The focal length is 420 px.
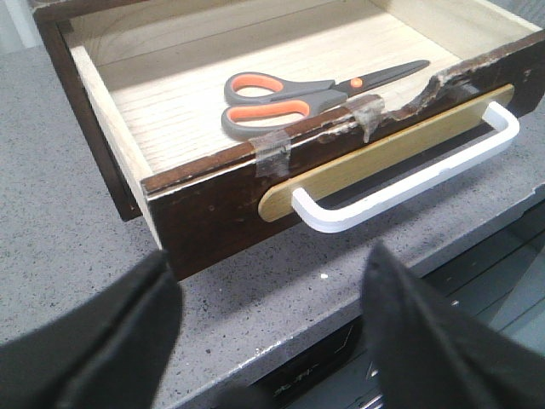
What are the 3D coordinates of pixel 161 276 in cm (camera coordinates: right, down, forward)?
(-2.7, 2.2, 10.0)

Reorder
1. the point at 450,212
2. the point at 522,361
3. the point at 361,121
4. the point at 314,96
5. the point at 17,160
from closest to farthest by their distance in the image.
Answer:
1. the point at 522,361
2. the point at 361,121
3. the point at 314,96
4. the point at 450,212
5. the point at 17,160

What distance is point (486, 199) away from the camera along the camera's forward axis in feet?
1.351

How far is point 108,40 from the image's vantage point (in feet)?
1.186

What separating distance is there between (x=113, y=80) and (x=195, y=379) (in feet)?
0.825

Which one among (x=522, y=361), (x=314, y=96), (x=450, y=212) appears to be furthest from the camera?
(x=450, y=212)

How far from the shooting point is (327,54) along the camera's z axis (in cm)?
38.6

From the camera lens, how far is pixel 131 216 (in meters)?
0.411

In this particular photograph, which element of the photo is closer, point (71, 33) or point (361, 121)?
point (361, 121)

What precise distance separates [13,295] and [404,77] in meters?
0.382

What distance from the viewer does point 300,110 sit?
0.328 metres

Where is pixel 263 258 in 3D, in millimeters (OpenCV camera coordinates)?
(-9, 66, 375)

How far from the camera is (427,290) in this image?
91 mm

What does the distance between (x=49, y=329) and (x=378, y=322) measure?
7.3 centimetres

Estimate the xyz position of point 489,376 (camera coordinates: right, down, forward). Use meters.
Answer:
(0.034, 0.030, 0.066)

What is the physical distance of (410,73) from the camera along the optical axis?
360mm

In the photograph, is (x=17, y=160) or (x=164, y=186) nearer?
(x=164, y=186)

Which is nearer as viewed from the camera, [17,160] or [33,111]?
[17,160]

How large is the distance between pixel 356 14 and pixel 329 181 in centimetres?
26.5

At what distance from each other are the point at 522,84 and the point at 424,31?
145mm

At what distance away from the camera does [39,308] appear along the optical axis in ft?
1.147

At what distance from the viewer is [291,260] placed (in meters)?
0.372

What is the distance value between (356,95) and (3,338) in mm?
342
